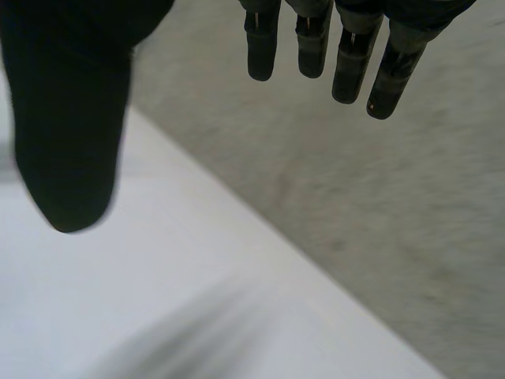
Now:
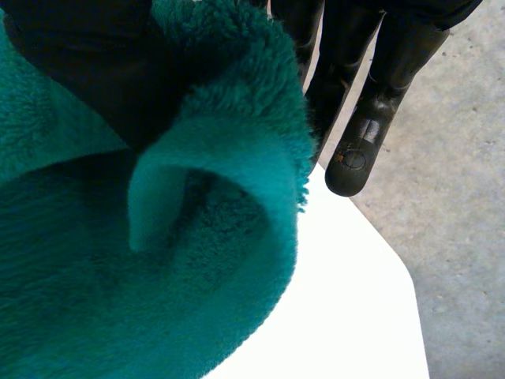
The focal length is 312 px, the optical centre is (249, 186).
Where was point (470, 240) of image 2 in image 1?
out of view
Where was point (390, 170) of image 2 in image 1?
[448, 322]
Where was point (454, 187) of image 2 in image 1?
out of view
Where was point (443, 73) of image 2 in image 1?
[467, 236]
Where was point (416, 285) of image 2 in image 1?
out of view
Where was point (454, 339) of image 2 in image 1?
out of view
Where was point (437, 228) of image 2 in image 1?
out of view
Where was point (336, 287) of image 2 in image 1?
out of view
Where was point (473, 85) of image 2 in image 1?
[497, 245]
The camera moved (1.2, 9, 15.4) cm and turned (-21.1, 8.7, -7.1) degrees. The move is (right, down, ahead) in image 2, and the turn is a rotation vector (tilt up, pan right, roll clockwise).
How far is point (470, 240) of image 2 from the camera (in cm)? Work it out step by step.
Same point in image 1: out of view, so can't triangulate
Depth by eye ≈ 54.4 cm
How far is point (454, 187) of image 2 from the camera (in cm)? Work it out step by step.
Same point in image 1: out of view, so can't triangulate
Depth by eye ≈ 52.5 cm
